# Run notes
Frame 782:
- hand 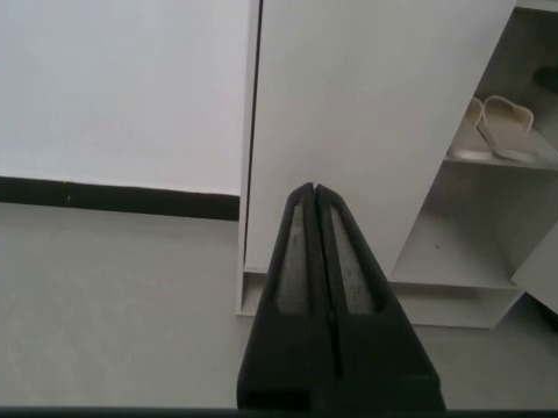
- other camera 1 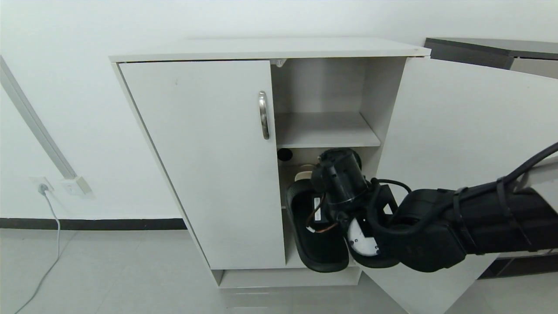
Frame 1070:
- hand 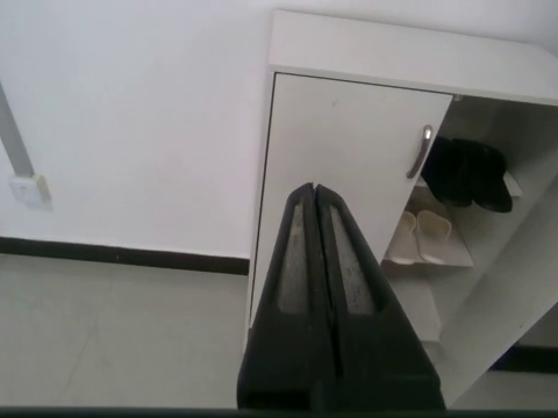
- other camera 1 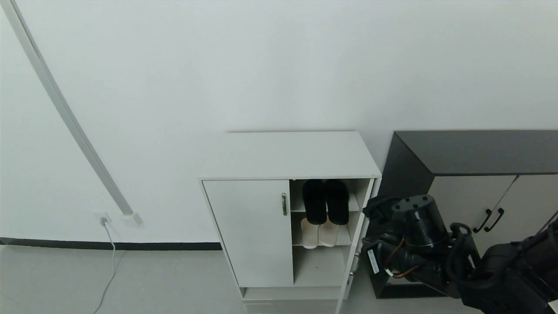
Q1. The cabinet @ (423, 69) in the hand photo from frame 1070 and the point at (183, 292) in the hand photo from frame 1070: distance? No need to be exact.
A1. 973 mm

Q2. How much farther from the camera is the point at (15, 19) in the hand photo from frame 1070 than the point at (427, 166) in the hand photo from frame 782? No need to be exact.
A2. 275 mm

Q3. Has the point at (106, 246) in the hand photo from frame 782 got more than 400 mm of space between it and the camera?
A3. Yes

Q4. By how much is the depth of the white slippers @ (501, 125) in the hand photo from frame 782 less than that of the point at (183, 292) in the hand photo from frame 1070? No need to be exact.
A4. 556 mm

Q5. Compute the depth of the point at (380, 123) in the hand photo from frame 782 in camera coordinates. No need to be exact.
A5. 486 mm

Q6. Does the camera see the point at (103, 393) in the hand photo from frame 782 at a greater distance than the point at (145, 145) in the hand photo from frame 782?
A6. No

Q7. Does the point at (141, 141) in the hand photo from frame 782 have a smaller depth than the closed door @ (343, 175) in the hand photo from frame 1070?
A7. No

